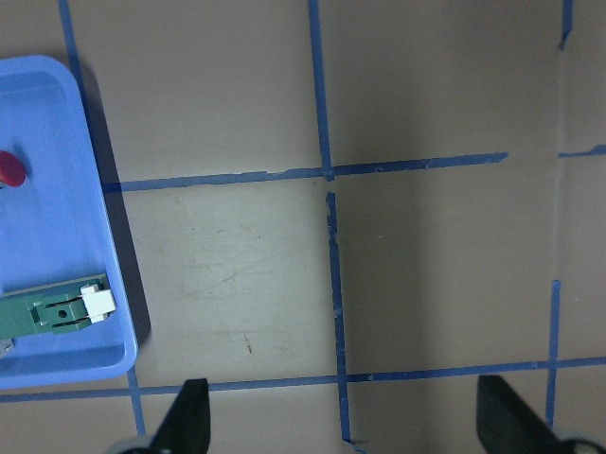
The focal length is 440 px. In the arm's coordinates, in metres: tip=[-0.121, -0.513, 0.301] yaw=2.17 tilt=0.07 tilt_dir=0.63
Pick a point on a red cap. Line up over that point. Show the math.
Red cap: at (11, 167)
Spot straight below the gripper: (318, 230)
Offset right in the image ≈ -0.304 m
Offset up in the image ≈ 0.076 m
Image right, in the arm's axes = (cos(yaw), sin(yaw)) = (cos(2.17), sin(2.17)) = (-0.564, 0.826)
Image up, in the arm's axes = (-sin(yaw), cos(yaw)) = (-0.826, -0.564)
Move = offset right · image right + offset up · image up = -0.304 · (-0.564, 0.826) + 0.076 · (-0.826, -0.564) = (0.109, -0.294) m
Target = tip + move = (-0.121, -0.513) + (0.109, -0.294) = (-0.012, -0.807) m
Distance to move = √(0.109² + (-0.294)²) = 0.314 m
Lined up to begin with (within 0.02 m)? 0.314 ≥ 0.02, so no
